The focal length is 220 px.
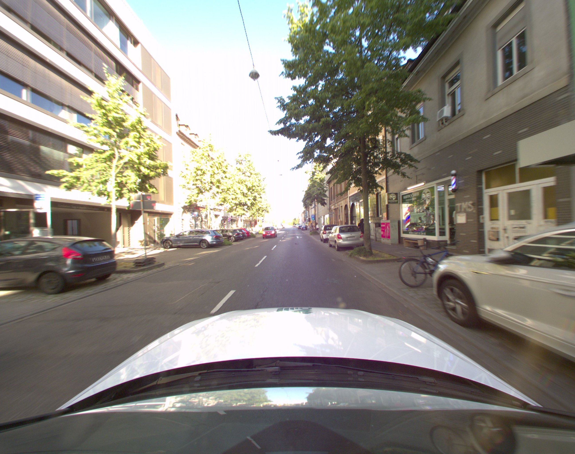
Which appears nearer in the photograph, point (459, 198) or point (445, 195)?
point (459, 198)

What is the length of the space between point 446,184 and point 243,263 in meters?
9.72

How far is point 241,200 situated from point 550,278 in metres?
28.6

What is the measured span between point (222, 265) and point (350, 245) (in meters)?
7.24

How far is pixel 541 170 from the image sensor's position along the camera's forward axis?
590cm

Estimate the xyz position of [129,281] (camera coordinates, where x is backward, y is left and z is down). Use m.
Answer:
(-6.76, 5.10, 1.74)

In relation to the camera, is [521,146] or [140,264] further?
[140,264]

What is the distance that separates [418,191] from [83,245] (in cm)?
1365

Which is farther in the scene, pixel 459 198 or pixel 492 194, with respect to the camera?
pixel 459 198

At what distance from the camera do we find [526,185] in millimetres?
6327

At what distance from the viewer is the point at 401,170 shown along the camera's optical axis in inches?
516

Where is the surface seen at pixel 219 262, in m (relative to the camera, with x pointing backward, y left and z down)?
(-9.53, 3.20, 1.62)

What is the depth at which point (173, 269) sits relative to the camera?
8371 millimetres

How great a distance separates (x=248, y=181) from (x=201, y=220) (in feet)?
28.4

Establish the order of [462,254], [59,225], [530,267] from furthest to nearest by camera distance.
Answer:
[59,225] → [462,254] → [530,267]

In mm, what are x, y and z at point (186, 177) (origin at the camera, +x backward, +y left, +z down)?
(-17573, 8608, -3916)

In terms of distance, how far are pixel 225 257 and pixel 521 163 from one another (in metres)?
11.0

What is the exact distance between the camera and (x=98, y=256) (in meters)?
6.22

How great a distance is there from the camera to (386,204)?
1494 cm

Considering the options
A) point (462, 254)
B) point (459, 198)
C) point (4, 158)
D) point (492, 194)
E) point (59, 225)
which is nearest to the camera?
point (462, 254)

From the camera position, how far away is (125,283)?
6532mm

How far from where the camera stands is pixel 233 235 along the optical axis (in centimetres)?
2285

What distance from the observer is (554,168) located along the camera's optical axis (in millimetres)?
5390
